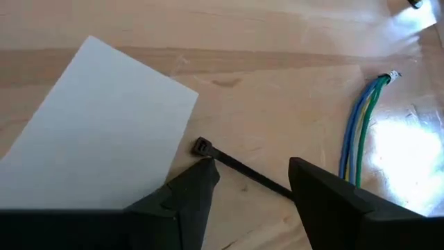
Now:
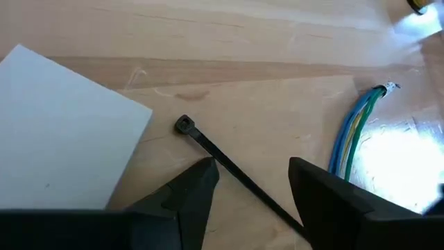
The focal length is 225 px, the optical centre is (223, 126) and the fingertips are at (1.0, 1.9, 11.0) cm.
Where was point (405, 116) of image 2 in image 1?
[406, 102]
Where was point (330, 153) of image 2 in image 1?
[343, 136]
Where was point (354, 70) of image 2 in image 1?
[361, 60]
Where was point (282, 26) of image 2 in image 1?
[296, 20]
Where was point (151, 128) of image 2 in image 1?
[196, 110]
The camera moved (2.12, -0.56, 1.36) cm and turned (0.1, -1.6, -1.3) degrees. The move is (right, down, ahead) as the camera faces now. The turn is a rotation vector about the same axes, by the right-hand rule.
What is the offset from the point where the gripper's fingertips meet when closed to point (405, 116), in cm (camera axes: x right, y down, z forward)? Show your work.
Same point in image 1: (406, 102)
Lens distortion: small, but the point shifts too little to triangulate reliably
Estimated depth ~ 19.7 cm
Right of the camera ~ 16.1 cm
Down from the camera ~ -0.9 cm
From the fingertips = (right, down, depth) - fingertips = (16.1, -0.9, 19.7) - (1.0, 1.9, 11.0) = (15.1, -2.8, 8.7) cm
Between the fingers? no
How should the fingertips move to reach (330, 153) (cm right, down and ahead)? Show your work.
Same point in image 1: (343, 136)
Lens distortion: small
Without the rotation = (343, 136) rotated by (-0.1, 1.6, 1.3) degrees = (351, 139)
Parallax in x = 351 - 330 = 21 px
Pixels from centre = 351 - 223 = 128 px
Depth = (focal length * move right - pixels from centre * move ahead) / parallax = (225 * 2.12 - 128 * 1.36) / 21 = (477 - 174.08) / 21 = 302.92 / 21 = 14.4 cm
Right of the camera = (x - centre x) * depth / focal length = (330 - 223) * 14.4 / 225 = 6.8 cm
Down from the camera = (y - centre y) * depth / focal length = (153 - 126) * 14.4 / 225 = 1.7 cm
From the fingertips = (right, down, depth) - fingertips = (6.8, 1.7, 14.4) - (1.0, 1.9, 11.0) = (5.8, -0.2, 3.4) cm
Between the fingers? no
